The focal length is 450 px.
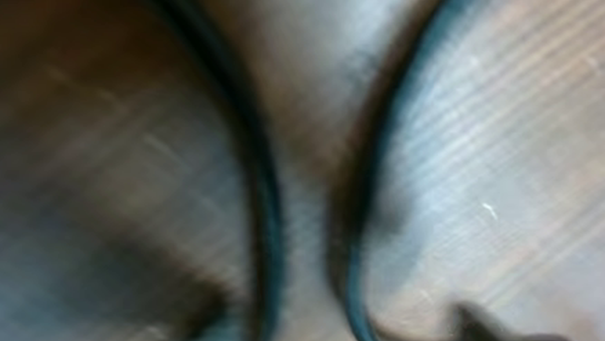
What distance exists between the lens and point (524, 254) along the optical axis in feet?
0.41

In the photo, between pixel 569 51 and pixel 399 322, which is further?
pixel 399 322

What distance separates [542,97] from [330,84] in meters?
0.05

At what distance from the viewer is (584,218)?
0.12m

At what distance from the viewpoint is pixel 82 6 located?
0.05 m

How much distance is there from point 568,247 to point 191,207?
0.389 ft

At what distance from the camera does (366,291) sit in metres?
0.11

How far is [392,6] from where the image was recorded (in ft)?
0.20

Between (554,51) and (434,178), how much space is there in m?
0.03

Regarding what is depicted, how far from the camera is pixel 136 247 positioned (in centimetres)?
7.8

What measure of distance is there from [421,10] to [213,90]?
0.03 meters

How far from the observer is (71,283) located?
79mm

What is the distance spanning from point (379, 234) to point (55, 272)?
0.06 meters

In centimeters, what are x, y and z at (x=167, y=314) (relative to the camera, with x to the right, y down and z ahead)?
(-2.6, 2.8, 9.2)

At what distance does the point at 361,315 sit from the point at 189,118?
0.08 m

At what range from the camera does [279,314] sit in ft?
0.35

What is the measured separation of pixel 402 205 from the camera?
0.09m

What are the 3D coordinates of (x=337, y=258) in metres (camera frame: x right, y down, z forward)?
(0.008, 0.019, 0.098)

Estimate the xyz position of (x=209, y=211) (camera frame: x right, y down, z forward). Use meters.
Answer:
(-0.015, 0.007, 0.078)

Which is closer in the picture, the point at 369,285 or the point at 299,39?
the point at 299,39

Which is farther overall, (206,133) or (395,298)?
(395,298)
